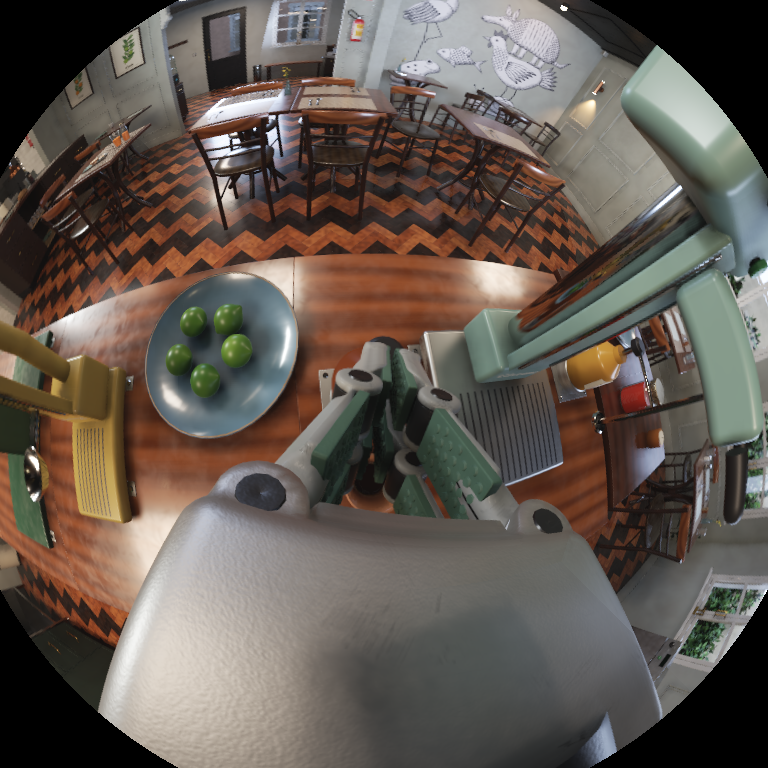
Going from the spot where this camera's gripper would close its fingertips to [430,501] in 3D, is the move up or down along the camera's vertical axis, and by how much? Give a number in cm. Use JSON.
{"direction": "down", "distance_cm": 3.1}

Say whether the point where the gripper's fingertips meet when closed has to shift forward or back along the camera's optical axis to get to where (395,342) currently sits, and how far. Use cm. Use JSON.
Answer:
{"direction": "forward", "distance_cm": 5.6}

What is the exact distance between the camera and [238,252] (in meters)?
1.348

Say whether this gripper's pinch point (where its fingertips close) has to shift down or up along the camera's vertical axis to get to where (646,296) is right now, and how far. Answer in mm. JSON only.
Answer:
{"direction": "up", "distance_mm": 75}

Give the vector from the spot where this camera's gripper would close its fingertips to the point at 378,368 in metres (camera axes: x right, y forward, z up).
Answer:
(-0.001, -0.030, 0.016)

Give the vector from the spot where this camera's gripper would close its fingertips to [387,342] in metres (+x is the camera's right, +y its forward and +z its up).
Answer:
(0.004, 0.055, 0.039)

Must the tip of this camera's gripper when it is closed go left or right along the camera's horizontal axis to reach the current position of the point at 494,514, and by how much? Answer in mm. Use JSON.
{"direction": "right", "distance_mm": 27}

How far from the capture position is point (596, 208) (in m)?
2.194

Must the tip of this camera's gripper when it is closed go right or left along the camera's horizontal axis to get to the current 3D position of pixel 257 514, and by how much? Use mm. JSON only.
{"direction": "left", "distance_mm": 16}

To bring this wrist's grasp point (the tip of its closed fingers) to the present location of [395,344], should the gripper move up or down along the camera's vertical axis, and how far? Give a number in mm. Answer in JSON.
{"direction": "up", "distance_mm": 38}

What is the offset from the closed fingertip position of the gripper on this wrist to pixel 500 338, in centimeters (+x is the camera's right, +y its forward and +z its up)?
(15.1, 18.1, 6.8)

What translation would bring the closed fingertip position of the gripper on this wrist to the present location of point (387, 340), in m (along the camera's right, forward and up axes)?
(0.004, 0.055, 0.040)

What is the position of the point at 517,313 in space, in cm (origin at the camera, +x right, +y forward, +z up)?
(18.8, 32.8, 9.9)

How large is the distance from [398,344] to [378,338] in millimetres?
15

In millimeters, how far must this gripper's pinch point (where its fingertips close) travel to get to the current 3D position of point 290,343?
254

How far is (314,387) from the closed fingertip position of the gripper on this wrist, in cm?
24.1

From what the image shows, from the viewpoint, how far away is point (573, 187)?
2.409m

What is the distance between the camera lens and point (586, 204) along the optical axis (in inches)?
91.61
